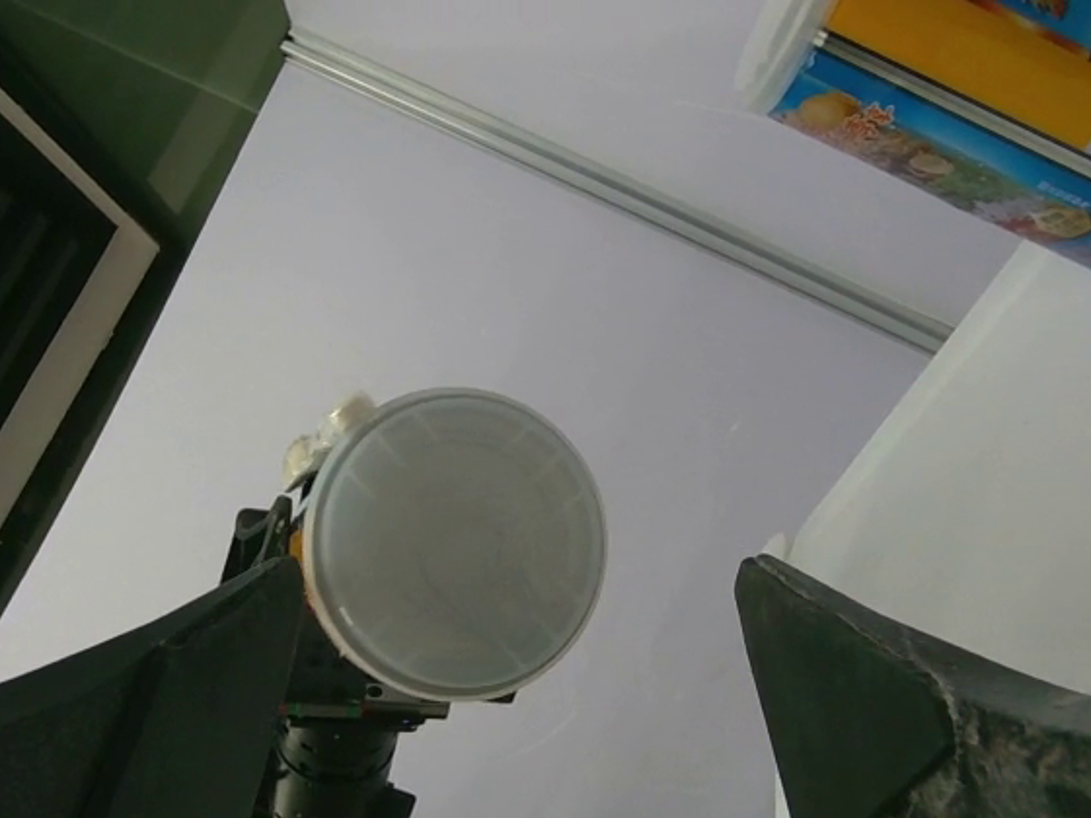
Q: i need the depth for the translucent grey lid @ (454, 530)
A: Relative to the camera, the translucent grey lid @ (454, 530) sits at a depth of 160 mm.
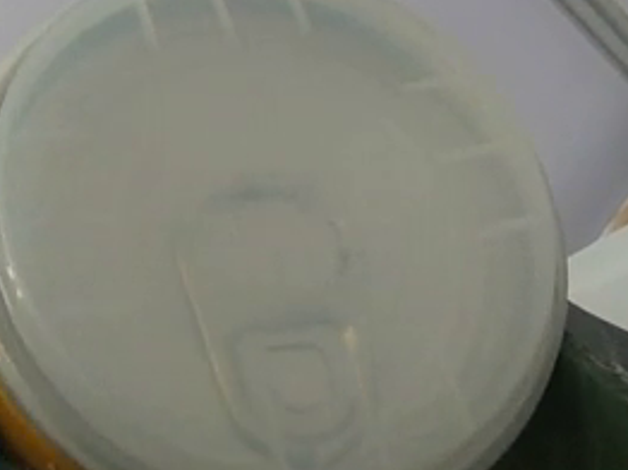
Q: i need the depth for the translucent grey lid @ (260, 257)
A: Relative to the camera, the translucent grey lid @ (260, 257) sits at a depth of 92 mm.
